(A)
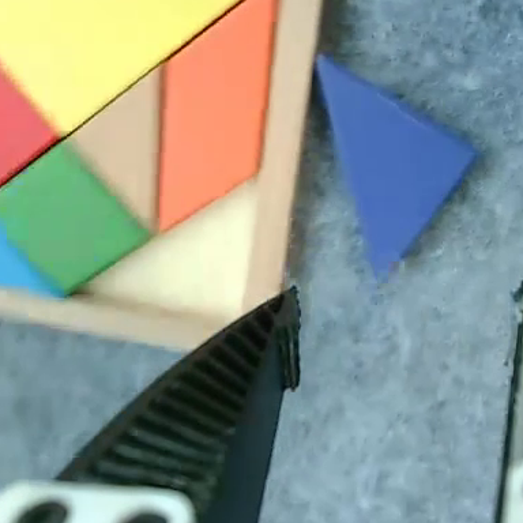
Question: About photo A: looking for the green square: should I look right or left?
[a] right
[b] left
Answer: [b]

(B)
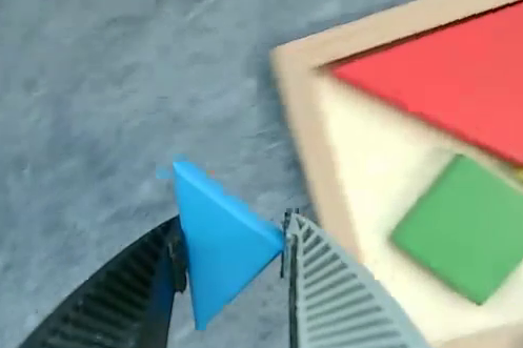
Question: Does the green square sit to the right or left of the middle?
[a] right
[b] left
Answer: [a]

